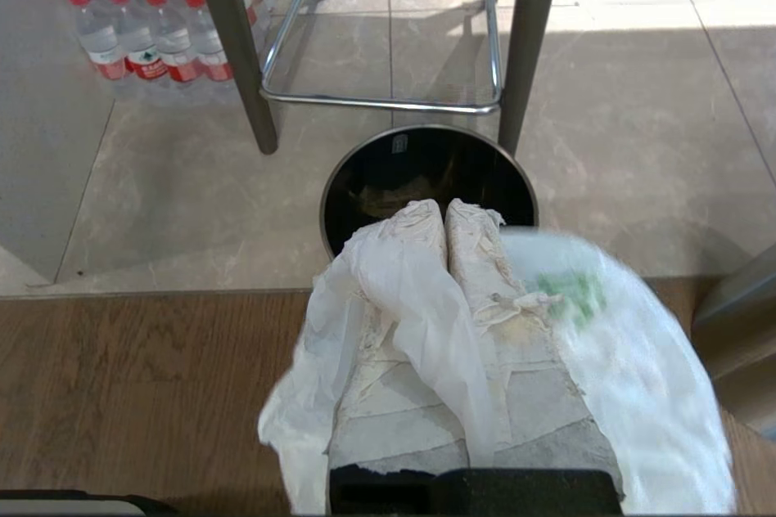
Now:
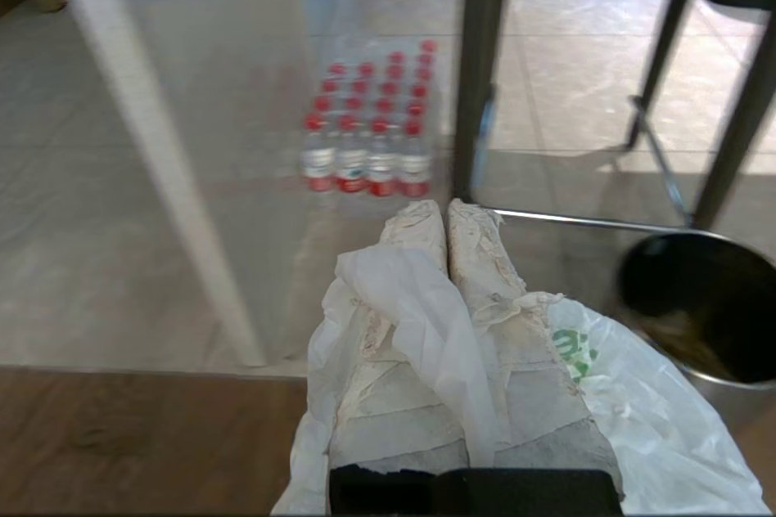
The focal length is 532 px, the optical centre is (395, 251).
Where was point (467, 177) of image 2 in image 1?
[244, 60]
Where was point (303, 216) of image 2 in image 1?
[98, 110]
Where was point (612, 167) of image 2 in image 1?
[465, 29]
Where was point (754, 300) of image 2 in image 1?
[504, 200]
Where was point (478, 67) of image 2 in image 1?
out of view
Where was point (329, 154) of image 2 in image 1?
[110, 34]
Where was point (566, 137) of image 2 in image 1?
out of view
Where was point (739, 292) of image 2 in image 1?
[492, 191]
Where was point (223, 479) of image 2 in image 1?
[3, 406]
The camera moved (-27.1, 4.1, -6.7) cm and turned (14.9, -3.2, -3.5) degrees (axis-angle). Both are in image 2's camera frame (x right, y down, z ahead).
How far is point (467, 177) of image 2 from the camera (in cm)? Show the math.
In image 1: (244, 60)
Lens distortion: small
With the camera's turn undone = (244, 60) rotated by (-14.9, 3.2, 3.5) degrees = (290, 200)
Parallax in x = 290 − 467 = -177 px
Pixels from centre = 290 − 395 = -105 px
Depth = (focal length × move right − pixels from centre × move ahead) ÷ parallax = (532 × (-27.1) − (-105) × (-6.7)) ÷ (-177) = (-14417.2 − 703.5) ÷ (-177) = -15120.7 ÷ (-177) = 85.4 cm
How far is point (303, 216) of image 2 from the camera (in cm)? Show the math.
In image 1: (98, 110)
Lens distortion: small
With the camera's turn undone = (98, 110) rotated by (-14.9, 3.2, 3.5) degrees = (150, 238)
Parallax in x = 150 − 303 = -153 px
Pixels from centre = 150 − 395 = -245 px
Depth = (focal length × move right − pixels from centre × move ahead) ÷ parallax = (532 × (-27.1) − (-245) × (-6.7)) ÷ (-153) = (-14417.2 − 1641.5) ÷ (-153) = -16058.7 ÷ (-153) = 105.0 cm
